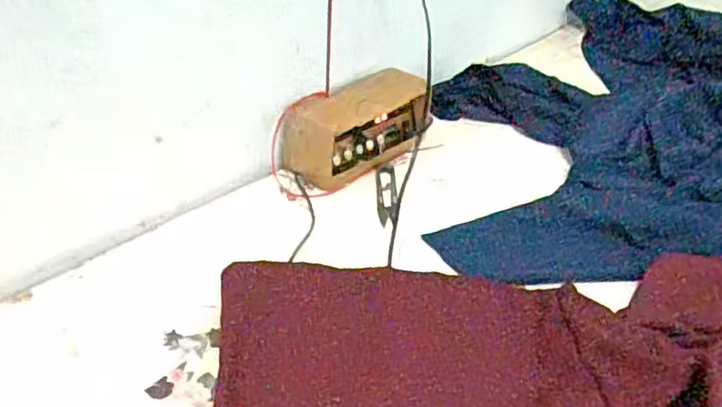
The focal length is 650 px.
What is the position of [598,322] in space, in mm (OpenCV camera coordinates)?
(199, 100, 548)

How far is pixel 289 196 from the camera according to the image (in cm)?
71.5

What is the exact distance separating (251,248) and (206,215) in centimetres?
7.9

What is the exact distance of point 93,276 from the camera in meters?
0.586

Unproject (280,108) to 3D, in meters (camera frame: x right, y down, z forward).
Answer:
(-0.089, -0.106, 0.731)

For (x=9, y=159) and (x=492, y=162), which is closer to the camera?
(x=9, y=159)

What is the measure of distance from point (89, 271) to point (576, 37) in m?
0.902

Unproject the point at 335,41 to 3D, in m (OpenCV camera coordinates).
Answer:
(-0.030, -0.191, 0.776)

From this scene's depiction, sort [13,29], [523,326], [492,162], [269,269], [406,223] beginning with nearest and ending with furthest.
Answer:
1. [13,29]
2. [523,326]
3. [269,269]
4. [406,223]
5. [492,162]

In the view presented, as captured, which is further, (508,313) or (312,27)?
(312,27)

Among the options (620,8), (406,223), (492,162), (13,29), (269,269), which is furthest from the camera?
(620,8)

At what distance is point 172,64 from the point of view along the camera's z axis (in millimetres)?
617

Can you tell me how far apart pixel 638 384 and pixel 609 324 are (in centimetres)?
6.4

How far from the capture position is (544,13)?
1.163 metres

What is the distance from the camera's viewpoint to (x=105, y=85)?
565mm

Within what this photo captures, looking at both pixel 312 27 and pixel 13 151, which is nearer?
pixel 13 151

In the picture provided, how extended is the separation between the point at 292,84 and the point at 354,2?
13.2cm

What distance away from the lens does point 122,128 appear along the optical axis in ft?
1.960

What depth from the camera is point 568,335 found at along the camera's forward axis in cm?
53.8

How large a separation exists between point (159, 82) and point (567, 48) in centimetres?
76.2

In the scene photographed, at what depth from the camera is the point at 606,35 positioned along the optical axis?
113.1cm

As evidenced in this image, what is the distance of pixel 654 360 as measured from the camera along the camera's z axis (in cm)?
50.3

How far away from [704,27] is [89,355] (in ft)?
3.467
